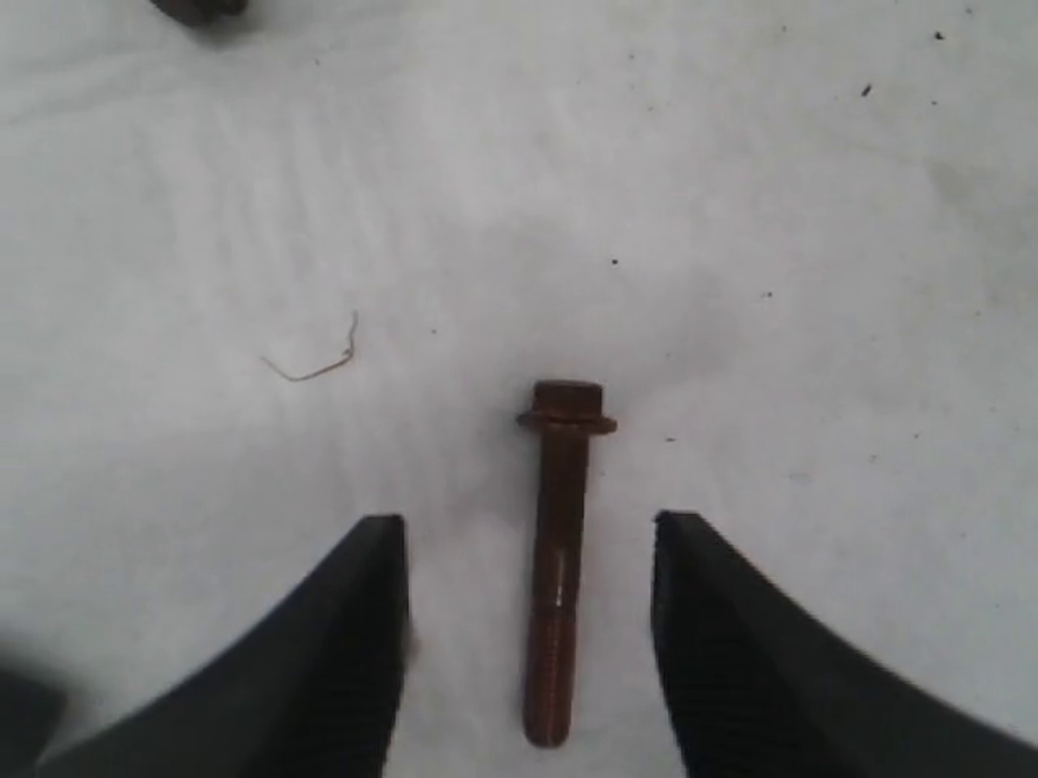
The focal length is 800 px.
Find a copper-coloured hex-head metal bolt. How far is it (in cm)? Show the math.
Location: (563, 414)
Endpoints: (567, 381), (567, 733)
Size in pixels = 733 - 381 = 352 px
Real size ≈ 7.3 cm
Distance = focal length * real size / size in pixels = 800 * 7.3 / 352 = 16.6 cm
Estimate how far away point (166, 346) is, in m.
0.146
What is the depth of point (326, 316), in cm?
15.6
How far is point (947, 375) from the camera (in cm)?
20.9
